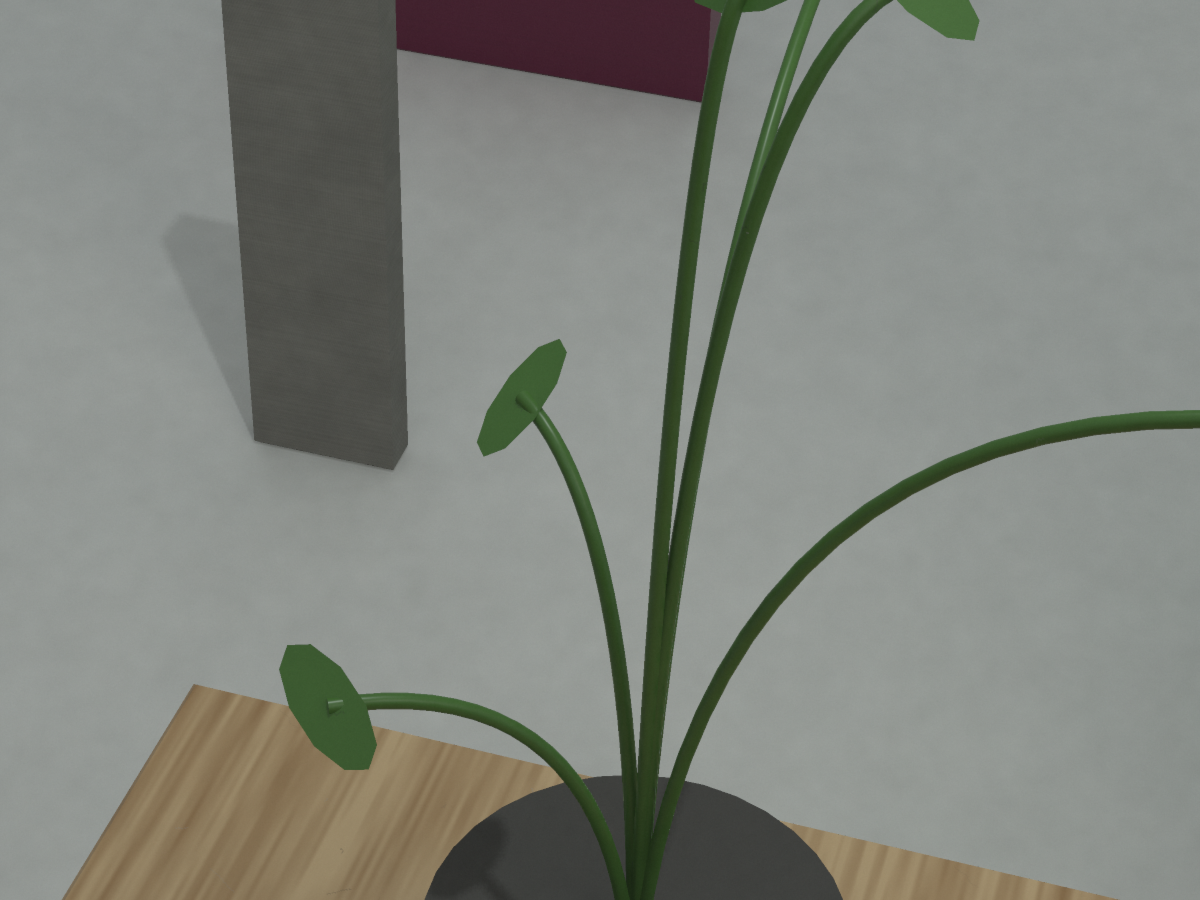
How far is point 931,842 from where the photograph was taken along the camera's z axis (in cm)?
194.8

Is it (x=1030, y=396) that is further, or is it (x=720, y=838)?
(x=1030, y=396)

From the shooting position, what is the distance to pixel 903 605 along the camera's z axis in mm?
2151

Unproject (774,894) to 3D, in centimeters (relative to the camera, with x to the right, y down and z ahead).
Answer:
(4.8, 12.2, 72.4)

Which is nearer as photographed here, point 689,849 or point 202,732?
point 689,849

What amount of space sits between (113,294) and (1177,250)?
1.019 metres

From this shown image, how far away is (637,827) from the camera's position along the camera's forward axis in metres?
0.686

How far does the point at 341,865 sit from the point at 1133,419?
1.286 feet

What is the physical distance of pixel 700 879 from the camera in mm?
728

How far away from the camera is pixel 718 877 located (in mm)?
728

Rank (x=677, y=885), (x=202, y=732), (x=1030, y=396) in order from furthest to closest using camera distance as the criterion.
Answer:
(x=1030, y=396) > (x=202, y=732) > (x=677, y=885)

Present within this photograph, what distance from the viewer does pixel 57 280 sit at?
8.137 ft

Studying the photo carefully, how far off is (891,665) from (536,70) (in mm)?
945

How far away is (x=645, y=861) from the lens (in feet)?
2.276

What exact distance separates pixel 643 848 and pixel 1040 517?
1594 millimetres

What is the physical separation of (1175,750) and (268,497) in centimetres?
77.6

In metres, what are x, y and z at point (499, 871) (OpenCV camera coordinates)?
(-0.028, 0.116, 0.728)

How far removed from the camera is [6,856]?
1916mm

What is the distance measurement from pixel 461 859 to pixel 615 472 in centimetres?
154.9

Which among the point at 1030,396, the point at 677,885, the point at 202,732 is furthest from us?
the point at 1030,396

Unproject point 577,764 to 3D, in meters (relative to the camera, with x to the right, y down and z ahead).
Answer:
(-0.017, 0.238, 2.002)

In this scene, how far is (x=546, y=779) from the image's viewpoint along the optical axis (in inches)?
35.48

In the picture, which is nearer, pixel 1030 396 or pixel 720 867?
pixel 720 867
